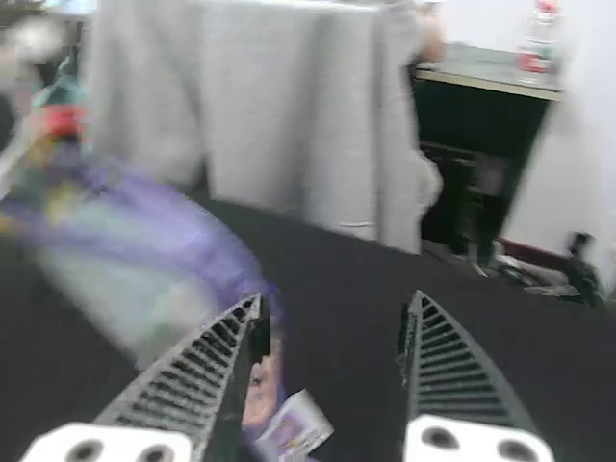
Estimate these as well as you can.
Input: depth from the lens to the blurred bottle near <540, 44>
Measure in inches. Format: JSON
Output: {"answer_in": 56.4}
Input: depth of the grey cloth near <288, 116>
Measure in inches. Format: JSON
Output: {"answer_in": 28.6}
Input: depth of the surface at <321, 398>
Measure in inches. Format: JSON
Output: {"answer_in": 12.4}
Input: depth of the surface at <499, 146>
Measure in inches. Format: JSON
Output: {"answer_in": 63.2}
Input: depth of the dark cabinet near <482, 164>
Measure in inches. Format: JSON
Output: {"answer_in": 64.4}
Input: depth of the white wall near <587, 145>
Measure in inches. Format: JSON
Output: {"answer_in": 53.9}
